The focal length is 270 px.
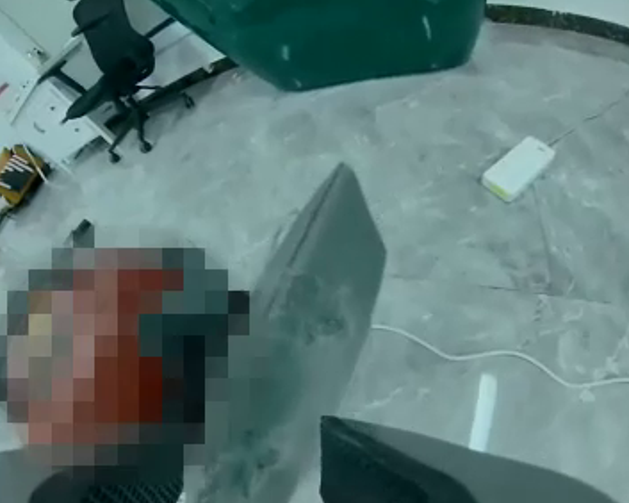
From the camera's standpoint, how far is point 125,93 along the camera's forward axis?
127.3cm

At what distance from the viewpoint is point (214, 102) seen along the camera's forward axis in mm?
1352

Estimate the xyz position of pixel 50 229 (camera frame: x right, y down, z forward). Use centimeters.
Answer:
(-199.6, -24.8, 145.8)

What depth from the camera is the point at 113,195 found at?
4.061 feet

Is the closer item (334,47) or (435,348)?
(435,348)

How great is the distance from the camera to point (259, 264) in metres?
0.67

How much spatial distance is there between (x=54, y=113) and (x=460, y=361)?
2.64 m

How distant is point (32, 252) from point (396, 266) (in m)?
2.51

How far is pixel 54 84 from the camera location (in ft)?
3.72

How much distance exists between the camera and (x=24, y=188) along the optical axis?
7.279 ft

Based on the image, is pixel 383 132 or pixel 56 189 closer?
pixel 383 132

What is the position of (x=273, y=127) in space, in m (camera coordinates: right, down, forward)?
(-0.142, -0.481, 1.003)

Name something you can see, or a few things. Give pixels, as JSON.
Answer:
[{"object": "dust bag", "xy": [293, 329]}]

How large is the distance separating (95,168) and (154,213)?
133.1cm

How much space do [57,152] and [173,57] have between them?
1449 millimetres

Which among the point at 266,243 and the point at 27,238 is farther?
the point at 27,238

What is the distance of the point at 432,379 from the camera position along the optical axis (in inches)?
17.46

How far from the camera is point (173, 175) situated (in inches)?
42.42
